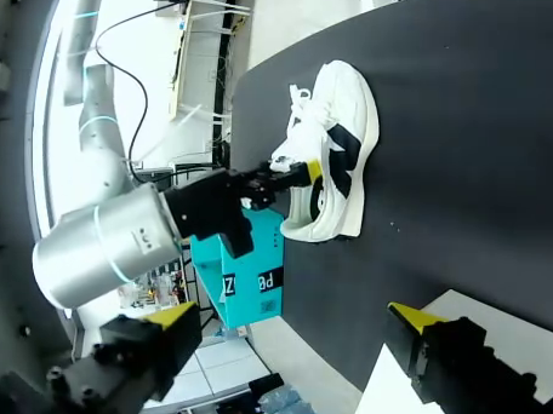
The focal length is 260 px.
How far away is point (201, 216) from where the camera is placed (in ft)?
0.909

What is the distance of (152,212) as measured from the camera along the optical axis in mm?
242

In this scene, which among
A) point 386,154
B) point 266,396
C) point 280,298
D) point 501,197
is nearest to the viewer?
point 501,197

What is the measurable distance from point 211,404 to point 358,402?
183.3 centimetres

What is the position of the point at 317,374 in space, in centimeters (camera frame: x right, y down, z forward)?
(33.9, 146.3, 186.0)

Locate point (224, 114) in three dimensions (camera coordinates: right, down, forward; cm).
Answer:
(-69.4, -123.9, 320.9)

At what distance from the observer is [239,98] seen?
0.796 m

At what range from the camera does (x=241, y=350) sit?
3051 mm

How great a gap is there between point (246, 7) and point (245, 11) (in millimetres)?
58

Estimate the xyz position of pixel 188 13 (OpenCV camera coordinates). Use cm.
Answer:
(-102.7, -220.4, 215.8)

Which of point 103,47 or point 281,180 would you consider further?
point 103,47

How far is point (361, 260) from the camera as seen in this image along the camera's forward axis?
0.398m

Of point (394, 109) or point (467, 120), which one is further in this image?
point (394, 109)

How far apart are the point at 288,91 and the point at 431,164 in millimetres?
378

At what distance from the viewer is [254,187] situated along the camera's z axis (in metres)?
0.299

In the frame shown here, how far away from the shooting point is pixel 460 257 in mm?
247

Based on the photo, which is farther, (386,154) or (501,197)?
(386,154)

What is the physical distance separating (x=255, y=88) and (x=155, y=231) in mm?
581

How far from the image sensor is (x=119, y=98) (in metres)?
2.551

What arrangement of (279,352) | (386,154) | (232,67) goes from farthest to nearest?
(232,67), (279,352), (386,154)

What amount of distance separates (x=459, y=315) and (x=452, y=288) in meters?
0.061

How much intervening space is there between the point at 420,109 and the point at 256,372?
3286 mm

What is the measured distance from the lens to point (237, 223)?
29.4 cm
